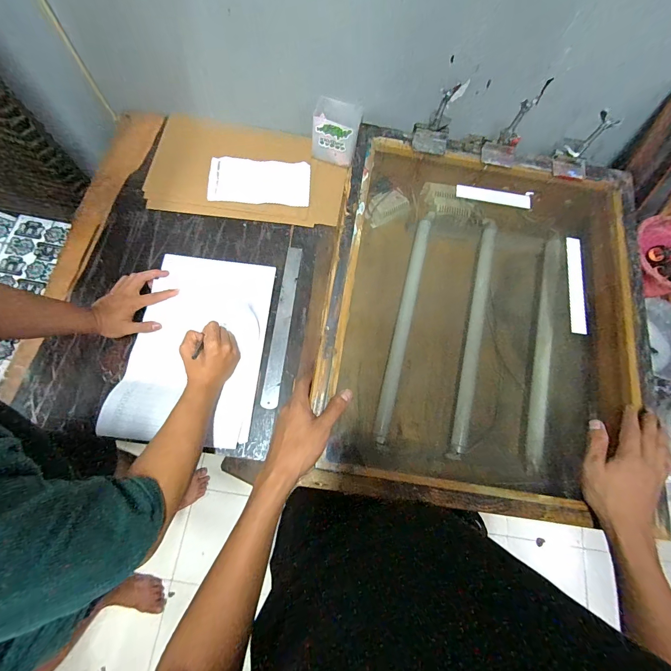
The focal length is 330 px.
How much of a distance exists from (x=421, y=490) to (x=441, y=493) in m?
0.025

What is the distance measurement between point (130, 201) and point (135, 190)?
0.090 ft

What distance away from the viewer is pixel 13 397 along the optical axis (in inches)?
22.05

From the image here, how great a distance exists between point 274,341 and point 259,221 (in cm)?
27.0

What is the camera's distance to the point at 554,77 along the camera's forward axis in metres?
0.562

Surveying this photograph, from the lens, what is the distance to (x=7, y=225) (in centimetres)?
97.4

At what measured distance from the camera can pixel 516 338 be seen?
0.616 m

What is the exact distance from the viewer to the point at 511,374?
60.7cm

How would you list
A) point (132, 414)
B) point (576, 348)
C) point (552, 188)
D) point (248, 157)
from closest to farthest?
point (132, 414)
point (576, 348)
point (552, 188)
point (248, 157)

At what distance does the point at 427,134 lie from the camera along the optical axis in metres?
0.564

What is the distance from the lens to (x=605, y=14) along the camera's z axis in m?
0.490

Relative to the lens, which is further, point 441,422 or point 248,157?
point 248,157

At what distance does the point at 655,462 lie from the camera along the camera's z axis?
1.351 feet

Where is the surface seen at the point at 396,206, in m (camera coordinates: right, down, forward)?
(0.123, -0.261, 0.663)

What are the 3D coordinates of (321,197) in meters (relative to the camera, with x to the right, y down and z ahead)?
(-0.031, -0.303, 0.716)

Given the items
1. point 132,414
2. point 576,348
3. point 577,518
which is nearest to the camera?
point 577,518

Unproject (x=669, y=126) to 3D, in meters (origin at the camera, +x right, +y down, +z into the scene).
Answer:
(0.591, -0.369, 0.578)

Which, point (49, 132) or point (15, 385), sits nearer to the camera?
point (15, 385)

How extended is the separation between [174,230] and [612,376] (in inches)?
32.89

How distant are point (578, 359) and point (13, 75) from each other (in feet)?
4.004

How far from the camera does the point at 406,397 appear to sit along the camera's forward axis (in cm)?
59.2

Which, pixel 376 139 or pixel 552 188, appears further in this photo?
pixel 552 188

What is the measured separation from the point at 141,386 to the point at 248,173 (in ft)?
1.614
